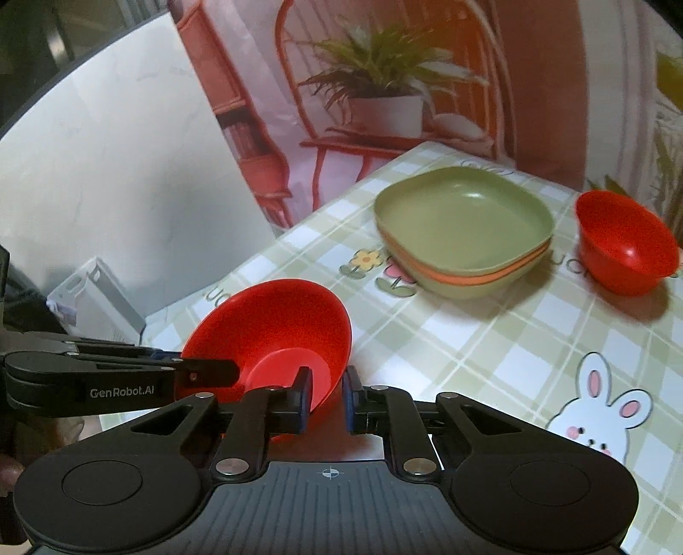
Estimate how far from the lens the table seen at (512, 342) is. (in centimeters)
About 21.1 centimeters.

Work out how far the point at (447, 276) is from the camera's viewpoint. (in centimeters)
About 21.6 centimeters from the camera.

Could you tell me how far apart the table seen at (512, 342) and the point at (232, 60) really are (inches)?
It's about 29.3 inches.

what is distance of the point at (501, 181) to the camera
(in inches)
Its depth is about 10.8 inches.

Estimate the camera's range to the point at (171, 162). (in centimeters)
89.3 centimeters.

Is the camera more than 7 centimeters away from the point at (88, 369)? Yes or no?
yes

